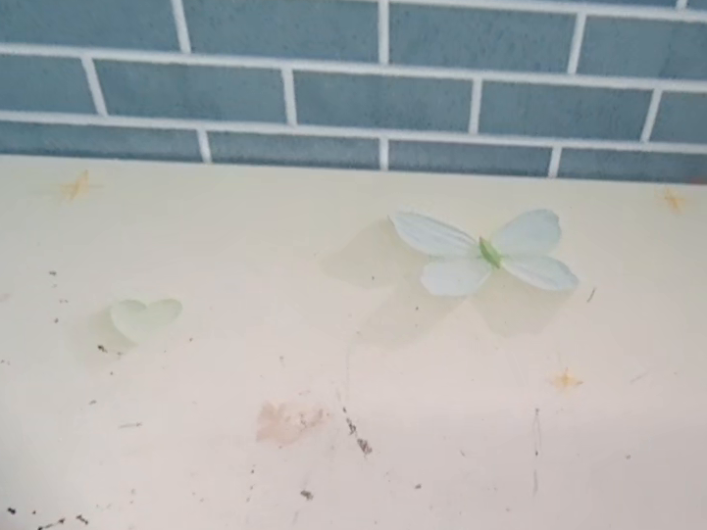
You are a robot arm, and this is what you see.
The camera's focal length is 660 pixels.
Verify: the point at <415, 42> has smaller depth from the camera than the point at <478, 405>.

No

camera to the point at <91, 494> distance pls
Use cm. Number only.

26.2

How far into the scene is the point at <402, 279>, counting from the camera? Use cm. Number only.

37.9

Looking at this photo, is the point at <533, 260> farther from the camera than the point at <228, 350>?

Yes

In this picture, how far from the camera is the point at <233, 274>? Use cm. Number only.

38.5

Distance between the point at <91, 494> and the point at <233, 274> please
Use cm. Number only.

15.0

